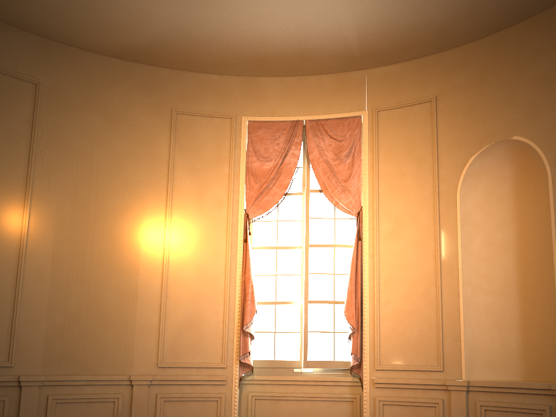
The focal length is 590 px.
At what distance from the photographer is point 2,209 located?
575 cm

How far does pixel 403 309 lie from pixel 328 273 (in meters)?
0.95

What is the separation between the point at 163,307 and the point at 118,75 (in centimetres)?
257

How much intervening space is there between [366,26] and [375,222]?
1954 mm

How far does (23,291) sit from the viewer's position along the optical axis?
225 inches

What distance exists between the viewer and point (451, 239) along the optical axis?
18.8 ft

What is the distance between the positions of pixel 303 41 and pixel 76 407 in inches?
168

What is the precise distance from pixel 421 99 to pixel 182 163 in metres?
2.67

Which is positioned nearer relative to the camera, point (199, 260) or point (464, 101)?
point (464, 101)

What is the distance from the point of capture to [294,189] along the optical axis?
22.4 feet

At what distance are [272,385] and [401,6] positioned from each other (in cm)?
402

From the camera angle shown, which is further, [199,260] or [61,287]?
[199,260]

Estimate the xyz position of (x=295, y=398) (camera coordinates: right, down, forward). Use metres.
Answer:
(0.18, 2.03, 6.21)

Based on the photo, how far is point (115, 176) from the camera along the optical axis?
252 inches

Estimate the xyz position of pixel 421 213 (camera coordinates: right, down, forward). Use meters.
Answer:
(1.47, 0.05, 5.99)

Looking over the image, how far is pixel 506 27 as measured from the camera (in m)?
5.77

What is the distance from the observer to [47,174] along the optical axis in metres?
6.08

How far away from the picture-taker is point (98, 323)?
5.99 meters

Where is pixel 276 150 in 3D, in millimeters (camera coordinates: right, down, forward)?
(-11, -654, 6749)

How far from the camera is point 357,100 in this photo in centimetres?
665

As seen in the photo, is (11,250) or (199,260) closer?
(11,250)
